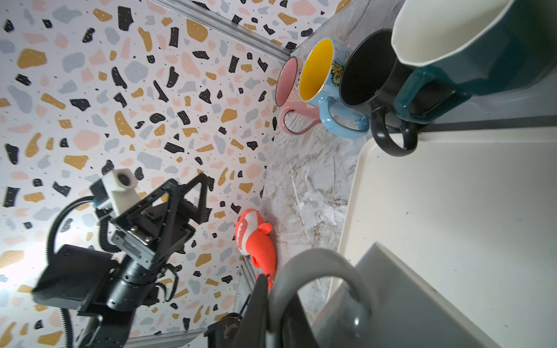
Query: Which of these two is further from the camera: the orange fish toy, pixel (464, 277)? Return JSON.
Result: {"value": "orange fish toy"}
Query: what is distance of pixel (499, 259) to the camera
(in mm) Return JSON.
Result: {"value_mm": 170}
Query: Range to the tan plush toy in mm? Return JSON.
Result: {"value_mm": null}
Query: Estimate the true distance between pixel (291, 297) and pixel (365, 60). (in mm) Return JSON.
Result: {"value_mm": 268}
